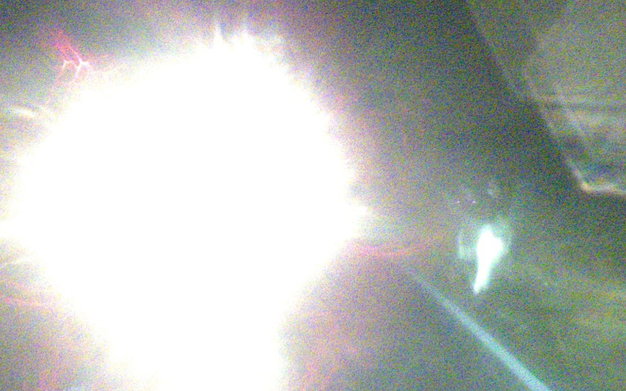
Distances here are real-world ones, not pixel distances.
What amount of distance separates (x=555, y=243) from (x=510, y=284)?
4260 mm

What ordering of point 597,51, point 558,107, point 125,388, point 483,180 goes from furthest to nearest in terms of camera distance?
point 483,180 > point 558,107 > point 597,51 > point 125,388

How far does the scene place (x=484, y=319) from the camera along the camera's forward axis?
21.1m

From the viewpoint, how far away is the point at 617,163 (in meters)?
29.1

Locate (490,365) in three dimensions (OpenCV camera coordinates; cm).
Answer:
(148, 140, 1523)

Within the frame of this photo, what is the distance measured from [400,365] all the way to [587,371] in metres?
1.70

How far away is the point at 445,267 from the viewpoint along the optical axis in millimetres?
32057

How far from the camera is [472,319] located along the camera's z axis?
69.7 ft

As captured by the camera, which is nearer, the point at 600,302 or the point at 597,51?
the point at 600,302

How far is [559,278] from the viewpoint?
2579cm

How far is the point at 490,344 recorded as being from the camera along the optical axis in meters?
17.8

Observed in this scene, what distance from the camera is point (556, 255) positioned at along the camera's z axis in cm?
2836

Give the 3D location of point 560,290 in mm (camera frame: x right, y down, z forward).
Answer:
(3423, 1307, 25341)

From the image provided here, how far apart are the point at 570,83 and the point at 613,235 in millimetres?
15460

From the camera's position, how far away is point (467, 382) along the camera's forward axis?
1440cm

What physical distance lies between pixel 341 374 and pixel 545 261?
13.9 meters

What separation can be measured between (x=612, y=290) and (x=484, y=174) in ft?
109

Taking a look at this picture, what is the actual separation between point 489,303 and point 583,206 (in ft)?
35.6

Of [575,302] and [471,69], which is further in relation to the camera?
[471,69]

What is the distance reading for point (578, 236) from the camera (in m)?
29.6

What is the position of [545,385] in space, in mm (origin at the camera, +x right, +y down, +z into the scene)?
(1796, 1458, 14180)

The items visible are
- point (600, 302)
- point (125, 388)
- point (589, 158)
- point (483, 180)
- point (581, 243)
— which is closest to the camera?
point (125, 388)
